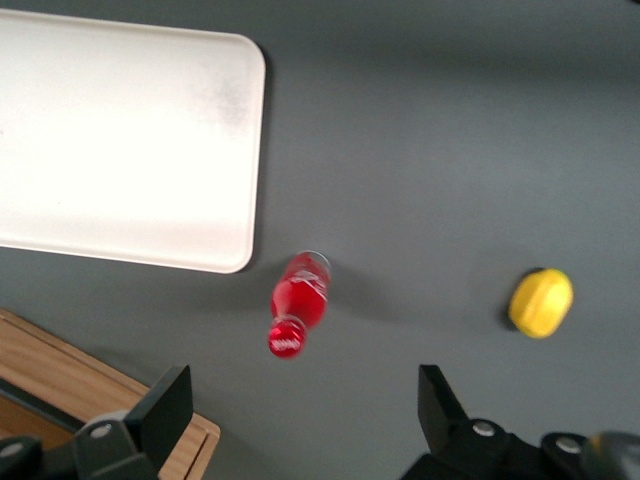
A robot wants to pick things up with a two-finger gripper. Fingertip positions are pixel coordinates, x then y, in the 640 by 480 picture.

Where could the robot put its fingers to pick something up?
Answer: [[509, 326], [566, 272]]

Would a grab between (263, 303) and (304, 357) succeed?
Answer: Yes

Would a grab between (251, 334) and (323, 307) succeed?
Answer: Yes

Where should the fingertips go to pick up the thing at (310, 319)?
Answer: [[248, 325], [331, 325]]

